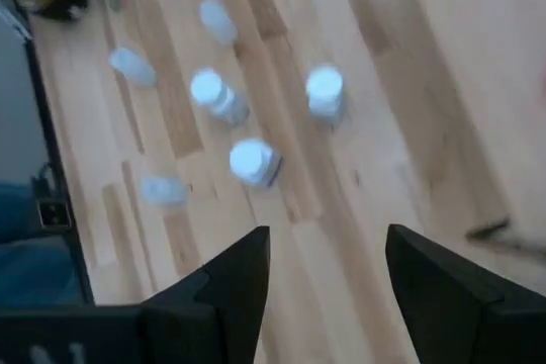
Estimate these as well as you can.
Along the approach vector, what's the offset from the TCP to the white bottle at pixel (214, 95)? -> 301 mm from the fingertips.
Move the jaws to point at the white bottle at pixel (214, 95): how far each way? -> That's 111 mm left and 19 mm up.
